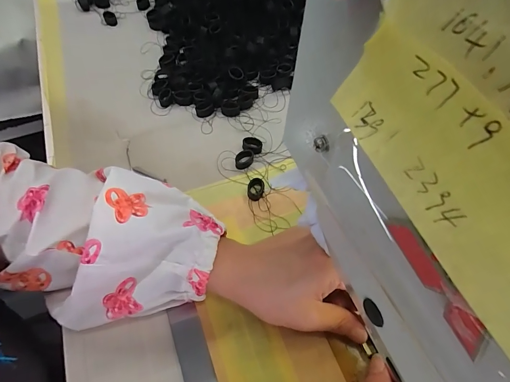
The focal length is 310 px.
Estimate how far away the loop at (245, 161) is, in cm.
31.4
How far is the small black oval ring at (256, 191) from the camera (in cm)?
29.8
